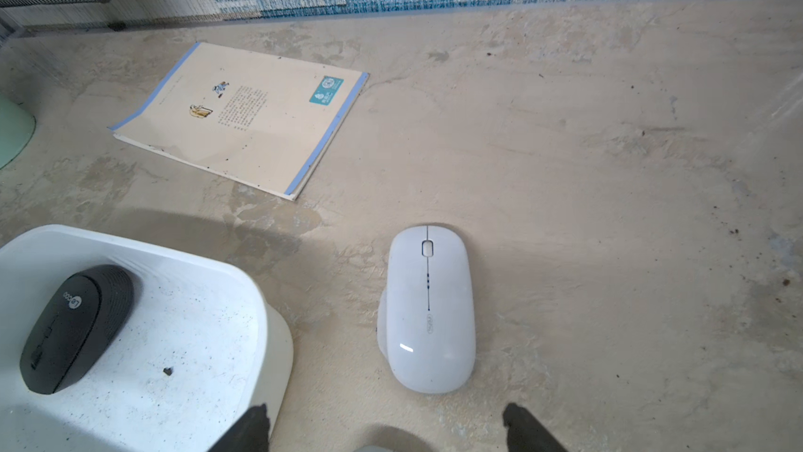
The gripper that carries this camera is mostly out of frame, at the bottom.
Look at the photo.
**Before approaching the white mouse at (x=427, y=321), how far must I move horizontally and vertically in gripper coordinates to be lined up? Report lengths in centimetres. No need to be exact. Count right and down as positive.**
[2, 4]

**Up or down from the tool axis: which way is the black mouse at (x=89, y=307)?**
down

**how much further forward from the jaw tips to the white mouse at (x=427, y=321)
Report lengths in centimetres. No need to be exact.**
10

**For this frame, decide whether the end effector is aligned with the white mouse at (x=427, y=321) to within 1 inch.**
No

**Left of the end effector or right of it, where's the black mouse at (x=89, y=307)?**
left

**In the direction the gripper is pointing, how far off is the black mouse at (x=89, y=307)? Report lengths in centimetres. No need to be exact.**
14

